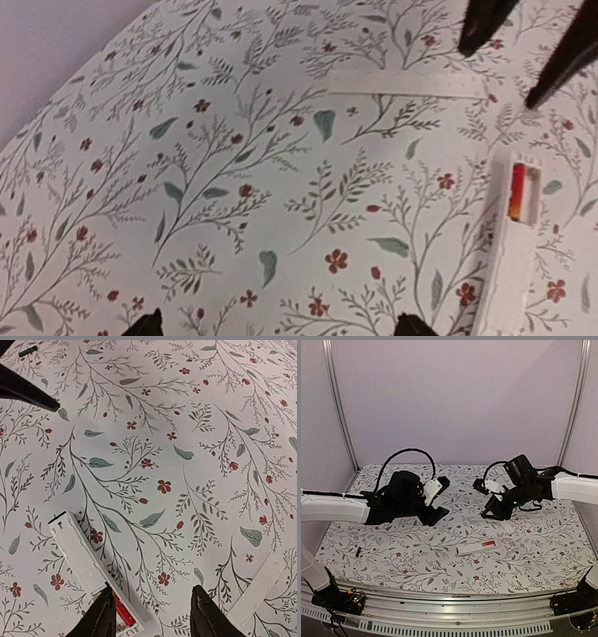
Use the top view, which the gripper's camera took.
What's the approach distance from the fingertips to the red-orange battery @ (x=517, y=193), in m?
It's 0.124 metres.
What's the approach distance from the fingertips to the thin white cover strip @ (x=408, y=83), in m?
It's 0.249 metres.
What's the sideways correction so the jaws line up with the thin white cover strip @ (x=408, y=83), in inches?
For the thin white cover strip @ (x=408, y=83): 4.7 inches to the right.
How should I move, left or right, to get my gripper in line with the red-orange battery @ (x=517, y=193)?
right
